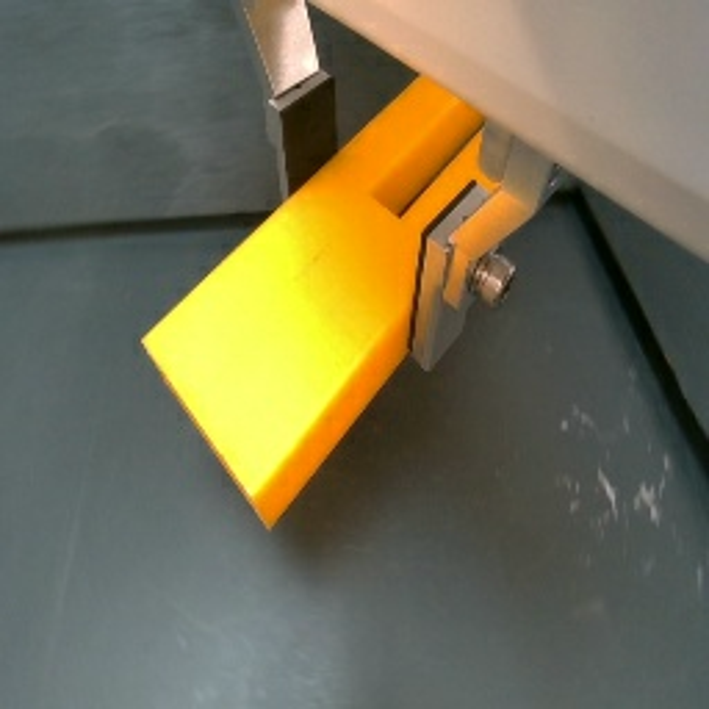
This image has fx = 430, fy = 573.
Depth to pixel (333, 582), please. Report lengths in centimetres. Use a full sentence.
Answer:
In this image, the depth of pixel (333, 582) is roughly 15.5 centimeters.
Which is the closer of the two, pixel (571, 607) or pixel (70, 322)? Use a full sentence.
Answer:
Of pixel (70, 322) and pixel (571, 607), the one nearer the lens is pixel (571, 607).
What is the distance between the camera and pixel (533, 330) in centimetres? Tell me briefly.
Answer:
Along the camera's viewing axis, pixel (533, 330) is 20.9 centimeters out.
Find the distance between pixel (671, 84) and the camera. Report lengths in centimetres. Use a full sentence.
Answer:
From the viewpoint of this photo, pixel (671, 84) is 5.3 centimeters away.
